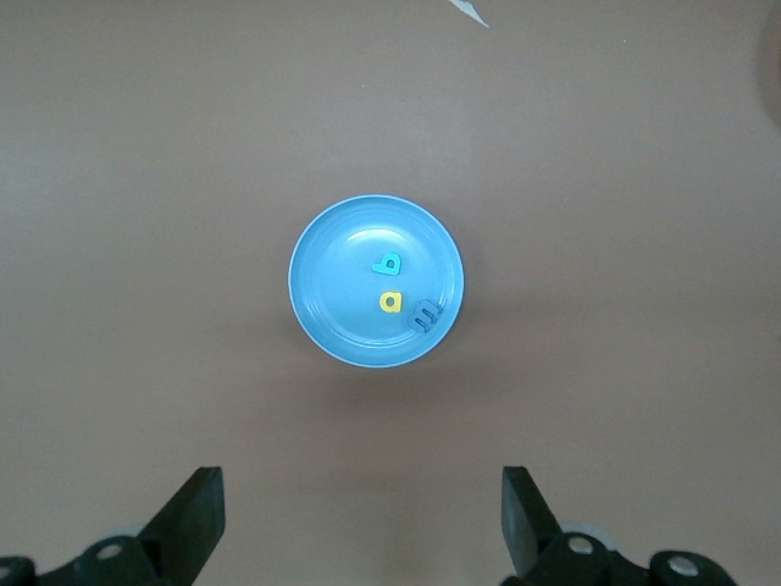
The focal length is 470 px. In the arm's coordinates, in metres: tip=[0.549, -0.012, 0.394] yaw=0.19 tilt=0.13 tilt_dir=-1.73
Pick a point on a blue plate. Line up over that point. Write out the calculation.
Blue plate: at (375, 280)
Where the gripper would land: (400, 281)
Gap right in the picture: about -0.028 m
Gap up in the picture: about 0.001 m
Picture right, in the arm's axes = (cos(yaw), sin(yaw)) = (cos(0.19), sin(0.19)) = (0.982, 0.189)
Picture up, in the arm's axes = (-sin(yaw), cos(yaw)) = (-0.189, 0.982)
Move = gap right * picture right + gap up * picture up = -0.028 * (0.982, 0.189) + 0.001 * (-0.189, 0.982) = (-0.028, -0.004) m
New position = tip + move = (0.549, -0.012) + (-0.028, -0.004) = (0.521, -0.016) m
Distance to move = sqrt((-0.028)^2 + (-0.004)^2) = 0.028 m
Lined up before moving (within 0.02 m)? 0.028 >= 0.02, so no
